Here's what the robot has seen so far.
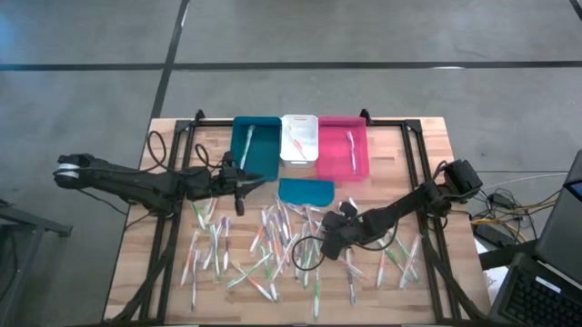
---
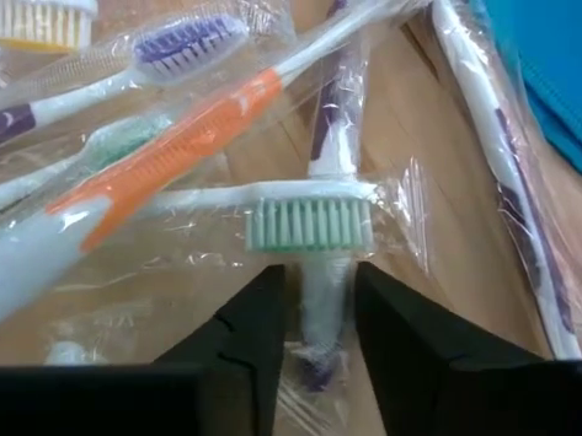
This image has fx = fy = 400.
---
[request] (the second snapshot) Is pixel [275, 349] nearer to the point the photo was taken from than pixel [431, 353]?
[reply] No.
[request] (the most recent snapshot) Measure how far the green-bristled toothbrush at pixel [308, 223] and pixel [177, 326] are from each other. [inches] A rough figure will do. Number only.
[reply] 2
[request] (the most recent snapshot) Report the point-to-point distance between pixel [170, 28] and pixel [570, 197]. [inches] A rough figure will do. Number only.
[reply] 5
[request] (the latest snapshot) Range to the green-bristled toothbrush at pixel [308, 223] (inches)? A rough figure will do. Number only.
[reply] 4
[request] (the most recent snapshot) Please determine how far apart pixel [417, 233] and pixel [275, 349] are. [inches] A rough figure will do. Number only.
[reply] 2
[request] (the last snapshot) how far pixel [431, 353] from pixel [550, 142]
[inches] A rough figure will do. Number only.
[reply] 3
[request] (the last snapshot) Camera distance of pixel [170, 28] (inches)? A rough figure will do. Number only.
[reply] 4
